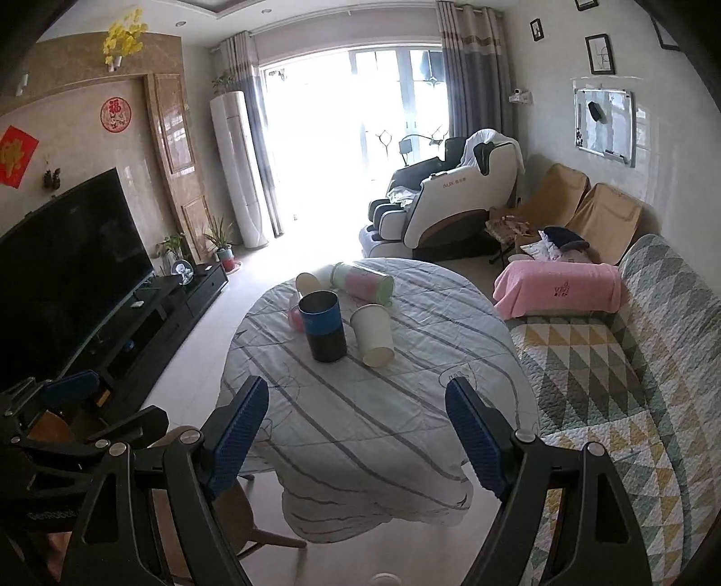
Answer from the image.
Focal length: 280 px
Q: Which has the larger depth value, the spot at 344,97 or the spot at 160,181?
A: spot at 344,97
Q: Give me the range from the camera to the spot at 532,168. [metres] Digits only.
A: 1.97
Q: Is the spot at 415,156 nearer to the point the photo was taken from than the spot at 329,240?
A: Yes
Q: What's the z-distance of the spot at 435,102 from the camera (metres)? Digits only.
A: 2.23
Q: the camera and the spot at 338,95 more than 1 m apart?
A: Yes
